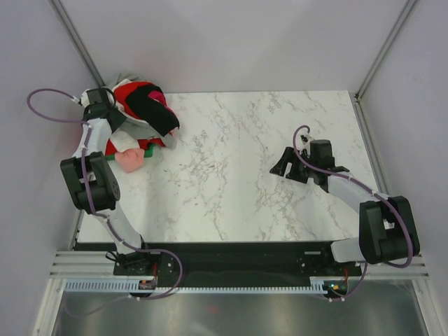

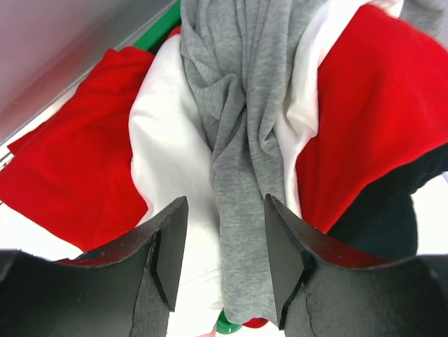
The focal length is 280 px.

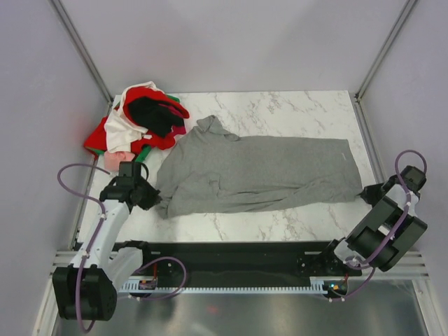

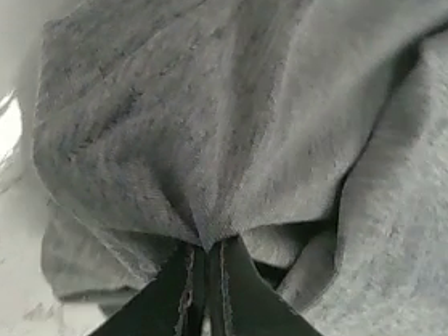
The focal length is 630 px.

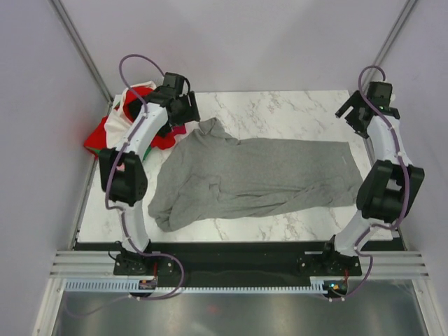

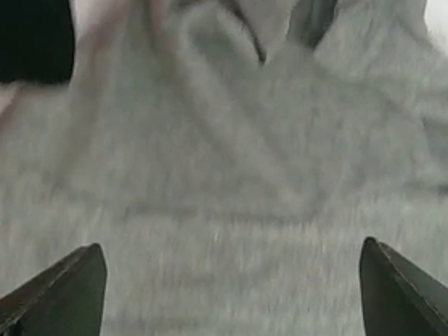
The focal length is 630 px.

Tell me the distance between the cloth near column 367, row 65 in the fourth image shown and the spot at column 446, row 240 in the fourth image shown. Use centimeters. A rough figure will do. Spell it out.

ten centimetres

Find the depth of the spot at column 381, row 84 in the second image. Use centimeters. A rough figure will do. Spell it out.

sixteen centimetres

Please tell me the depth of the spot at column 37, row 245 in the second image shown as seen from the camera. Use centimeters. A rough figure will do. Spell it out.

twenty-seven centimetres

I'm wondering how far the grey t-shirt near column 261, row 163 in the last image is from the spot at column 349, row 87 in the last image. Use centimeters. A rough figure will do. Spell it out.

six centimetres

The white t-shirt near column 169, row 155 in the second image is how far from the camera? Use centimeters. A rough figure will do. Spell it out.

twenty centimetres

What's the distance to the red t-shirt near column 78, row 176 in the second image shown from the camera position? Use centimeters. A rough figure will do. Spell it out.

twenty-one centimetres

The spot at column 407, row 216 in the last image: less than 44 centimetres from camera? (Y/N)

Y

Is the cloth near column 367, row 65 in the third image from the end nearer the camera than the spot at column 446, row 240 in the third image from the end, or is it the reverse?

the cloth near column 367, row 65 in the third image from the end

